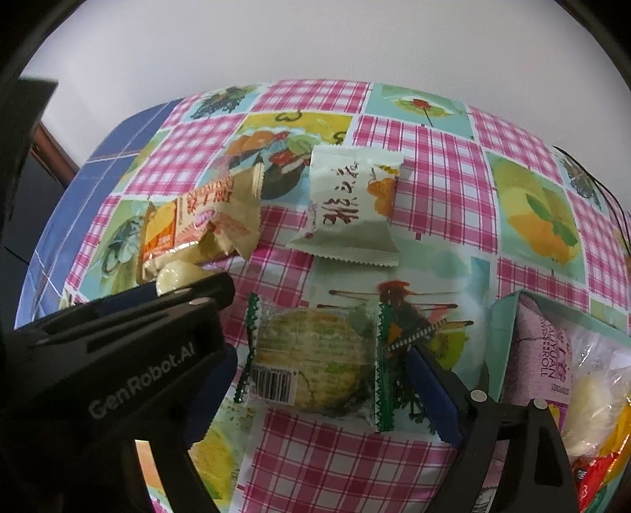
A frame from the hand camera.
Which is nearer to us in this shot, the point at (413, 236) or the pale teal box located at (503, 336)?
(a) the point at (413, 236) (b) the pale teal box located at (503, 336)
b
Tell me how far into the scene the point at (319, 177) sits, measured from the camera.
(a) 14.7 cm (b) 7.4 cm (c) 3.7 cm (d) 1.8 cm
a
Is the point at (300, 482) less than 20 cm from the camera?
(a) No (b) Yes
b
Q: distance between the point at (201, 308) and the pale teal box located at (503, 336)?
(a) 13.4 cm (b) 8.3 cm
a
